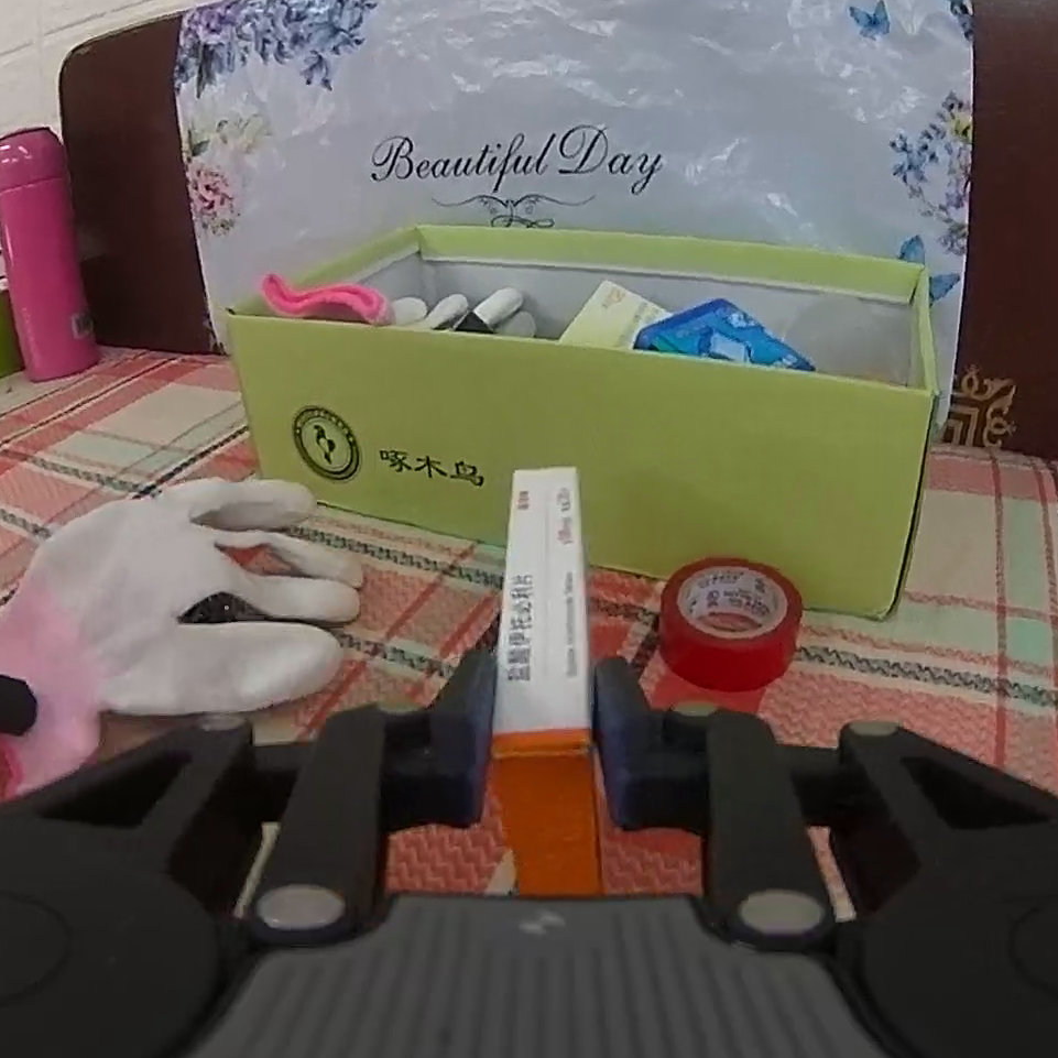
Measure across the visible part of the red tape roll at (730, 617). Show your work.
Real size ≈ 4.4 cm
Edges: (660, 614), (797, 635)
Apparent size = √((797 − 660)² + (635 − 614)²) = 139 px
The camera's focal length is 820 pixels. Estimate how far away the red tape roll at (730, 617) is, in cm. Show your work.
Distance from the camera = focal length × real size / apparent size = 820 × 4.4 / 139 = 26.0 cm
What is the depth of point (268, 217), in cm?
49.4
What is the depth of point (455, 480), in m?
0.315
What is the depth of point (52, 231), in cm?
52.3
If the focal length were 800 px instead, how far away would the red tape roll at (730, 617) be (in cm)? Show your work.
Distance from the camera = focal length × real size / apparent size = 800 × 4.4 / 139 = 25.3 cm
